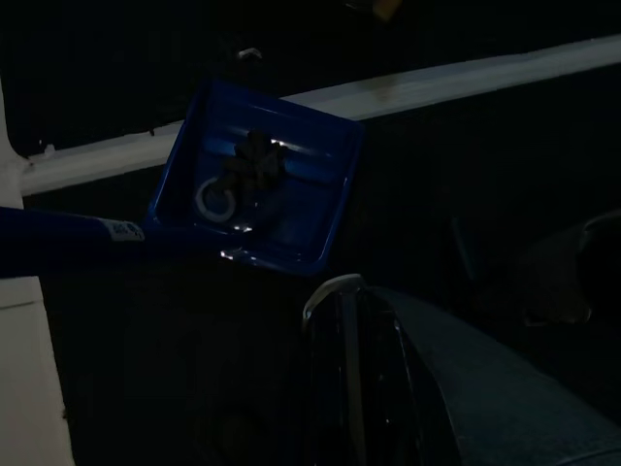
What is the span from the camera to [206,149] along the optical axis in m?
0.455

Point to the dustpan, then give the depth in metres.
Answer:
(255,184), 0.419 metres

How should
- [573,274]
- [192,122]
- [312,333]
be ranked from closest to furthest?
1. [312,333]
2. [573,274]
3. [192,122]

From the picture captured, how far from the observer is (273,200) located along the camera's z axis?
462 millimetres

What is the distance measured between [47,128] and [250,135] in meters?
0.236

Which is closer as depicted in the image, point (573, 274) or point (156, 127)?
point (573, 274)

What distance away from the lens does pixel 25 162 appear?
0.457 m

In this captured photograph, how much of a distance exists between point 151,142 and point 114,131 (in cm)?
4.3

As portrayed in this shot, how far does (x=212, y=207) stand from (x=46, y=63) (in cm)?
24.2

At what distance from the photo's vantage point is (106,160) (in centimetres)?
45.5

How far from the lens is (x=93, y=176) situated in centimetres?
45.7

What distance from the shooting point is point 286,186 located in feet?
1.517

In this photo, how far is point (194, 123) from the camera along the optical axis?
435 millimetres

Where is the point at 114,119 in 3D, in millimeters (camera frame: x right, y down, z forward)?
(-221, -132, 449)

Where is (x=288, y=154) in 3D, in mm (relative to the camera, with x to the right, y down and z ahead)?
(-25, -94, 461)

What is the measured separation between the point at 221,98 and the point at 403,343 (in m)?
0.418

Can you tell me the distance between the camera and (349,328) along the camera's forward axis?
3.57 inches

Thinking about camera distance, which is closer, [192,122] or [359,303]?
[359,303]
